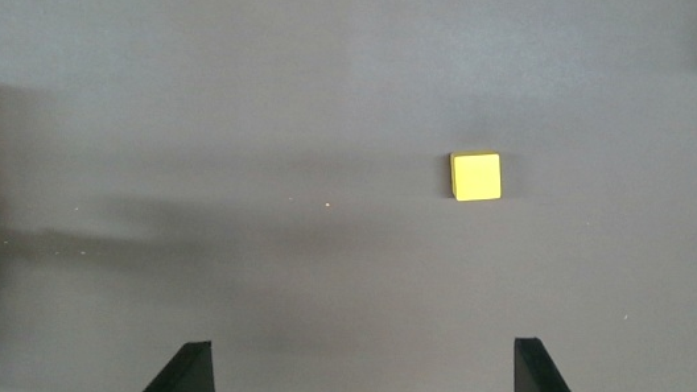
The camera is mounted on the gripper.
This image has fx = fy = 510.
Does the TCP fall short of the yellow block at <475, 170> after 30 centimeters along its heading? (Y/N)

Y.

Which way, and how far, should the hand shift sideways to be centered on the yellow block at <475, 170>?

10.0 centimeters right.

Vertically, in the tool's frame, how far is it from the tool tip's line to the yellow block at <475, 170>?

0.5 centimeters up.

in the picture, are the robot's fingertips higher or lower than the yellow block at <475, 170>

Lower.

